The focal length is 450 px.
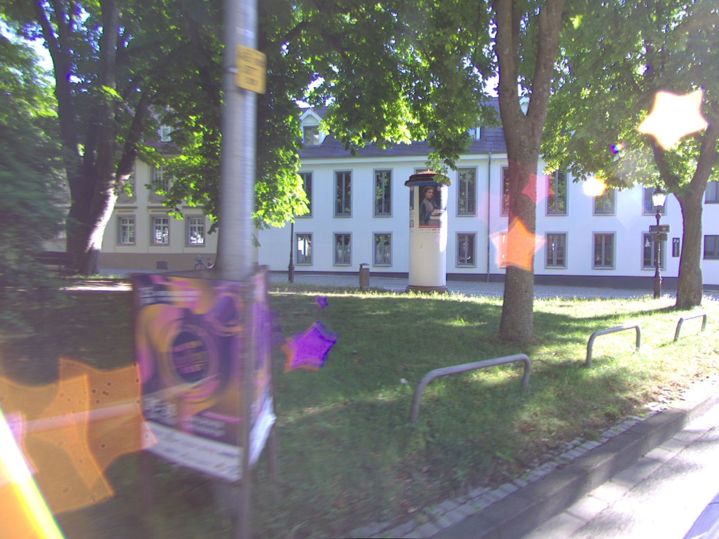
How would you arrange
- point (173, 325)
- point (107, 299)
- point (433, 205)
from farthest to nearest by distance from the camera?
1. point (433, 205)
2. point (107, 299)
3. point (173, 325)

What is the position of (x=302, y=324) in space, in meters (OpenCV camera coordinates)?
(-0.83, 0.78, 6.65)

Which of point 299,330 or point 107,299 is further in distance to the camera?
point 107,299

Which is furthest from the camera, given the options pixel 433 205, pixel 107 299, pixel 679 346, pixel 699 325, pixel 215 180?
pixel 433 205

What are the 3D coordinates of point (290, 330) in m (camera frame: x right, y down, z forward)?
(-0.94, 0.80, 6.13)

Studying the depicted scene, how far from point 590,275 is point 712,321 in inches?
614

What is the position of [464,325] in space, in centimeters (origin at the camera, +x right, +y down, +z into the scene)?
(180, 92, 756)

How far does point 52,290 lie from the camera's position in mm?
4179

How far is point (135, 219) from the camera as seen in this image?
100 feet

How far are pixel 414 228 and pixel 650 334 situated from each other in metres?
9.02

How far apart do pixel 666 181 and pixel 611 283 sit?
487 inches

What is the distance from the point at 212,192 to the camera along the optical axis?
14.1m

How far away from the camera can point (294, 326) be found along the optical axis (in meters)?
6.44

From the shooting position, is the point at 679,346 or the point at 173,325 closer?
the point at 173,325

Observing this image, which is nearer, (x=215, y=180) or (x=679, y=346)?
(x=679, y=346)

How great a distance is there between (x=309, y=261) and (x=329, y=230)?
227cm

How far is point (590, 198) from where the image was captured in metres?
24.0

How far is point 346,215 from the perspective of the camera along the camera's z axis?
27.2 meters

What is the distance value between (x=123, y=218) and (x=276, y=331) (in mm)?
29484

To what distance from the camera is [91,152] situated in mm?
16273

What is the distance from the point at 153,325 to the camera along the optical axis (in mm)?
5925

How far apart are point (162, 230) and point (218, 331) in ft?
89.2

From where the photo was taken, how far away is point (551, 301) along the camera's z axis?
39.5 feet
